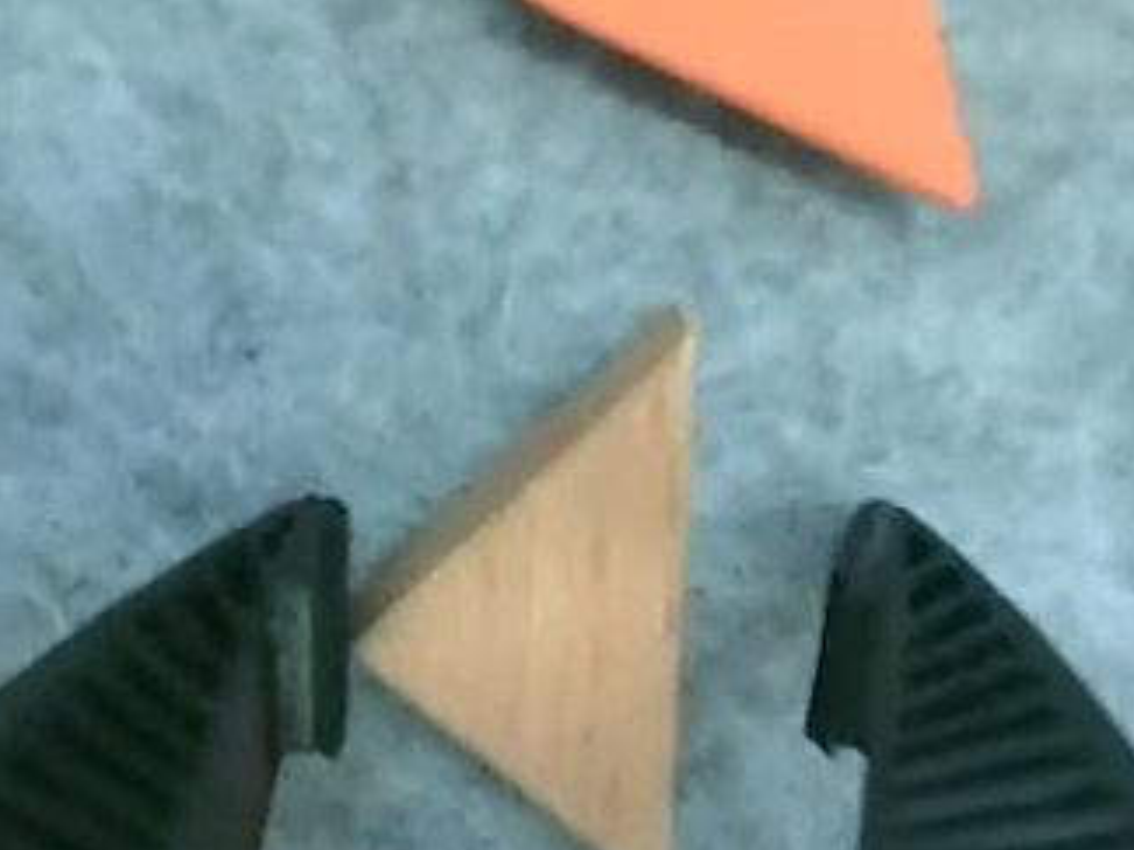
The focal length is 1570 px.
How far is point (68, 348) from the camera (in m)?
0.119
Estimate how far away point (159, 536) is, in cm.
12.3
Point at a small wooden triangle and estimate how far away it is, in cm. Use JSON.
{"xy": [582, 648], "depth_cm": 11.7}
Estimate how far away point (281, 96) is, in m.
0.113
